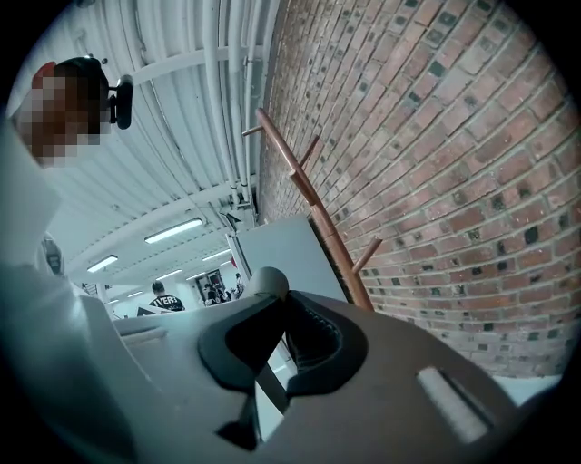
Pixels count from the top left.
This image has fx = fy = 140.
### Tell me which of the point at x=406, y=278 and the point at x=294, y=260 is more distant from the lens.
point at x=294, y=260

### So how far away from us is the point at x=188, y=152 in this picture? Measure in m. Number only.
1.391

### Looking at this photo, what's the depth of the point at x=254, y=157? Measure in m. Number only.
1.663

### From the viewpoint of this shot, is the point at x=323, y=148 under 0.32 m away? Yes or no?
no

